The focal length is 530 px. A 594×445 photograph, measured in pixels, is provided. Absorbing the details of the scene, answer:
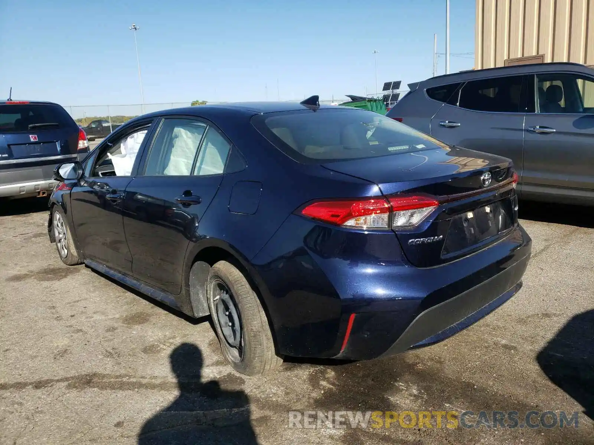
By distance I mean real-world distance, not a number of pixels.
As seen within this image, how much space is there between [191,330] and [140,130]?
1.60 meters

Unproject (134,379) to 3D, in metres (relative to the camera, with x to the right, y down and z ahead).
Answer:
(-0.96, 0.93, 3.09)

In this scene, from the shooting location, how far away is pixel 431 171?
8.64ft

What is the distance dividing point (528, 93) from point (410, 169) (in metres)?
3.90

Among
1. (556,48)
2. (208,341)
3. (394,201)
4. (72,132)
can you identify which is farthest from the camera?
(556,48)

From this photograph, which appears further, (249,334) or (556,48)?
(556,48)

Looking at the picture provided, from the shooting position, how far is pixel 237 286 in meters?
2.87

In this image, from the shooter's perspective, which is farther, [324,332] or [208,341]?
[208,341]

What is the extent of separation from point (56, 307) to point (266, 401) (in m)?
2.42

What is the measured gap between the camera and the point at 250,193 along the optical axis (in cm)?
286

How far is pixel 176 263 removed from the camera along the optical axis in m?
3.38

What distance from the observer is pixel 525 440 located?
2.36 meters

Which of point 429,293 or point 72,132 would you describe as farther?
point 72,132

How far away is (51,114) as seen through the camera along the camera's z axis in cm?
812

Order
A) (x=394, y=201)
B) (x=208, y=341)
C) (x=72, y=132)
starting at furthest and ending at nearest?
(x=72, y=132)
(x=208, y=341)
(x=394, y=201)

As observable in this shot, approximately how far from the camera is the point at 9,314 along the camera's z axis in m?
4.23

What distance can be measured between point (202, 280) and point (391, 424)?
4.76ft

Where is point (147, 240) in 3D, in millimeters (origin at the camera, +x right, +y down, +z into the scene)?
(-1037, 122, 3639)

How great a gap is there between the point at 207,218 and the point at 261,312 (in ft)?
2.10

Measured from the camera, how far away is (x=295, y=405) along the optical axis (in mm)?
2736

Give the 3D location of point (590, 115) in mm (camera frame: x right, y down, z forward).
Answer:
(2954, -1081, 5285)

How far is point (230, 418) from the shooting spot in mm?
2645

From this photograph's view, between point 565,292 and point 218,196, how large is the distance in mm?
2788
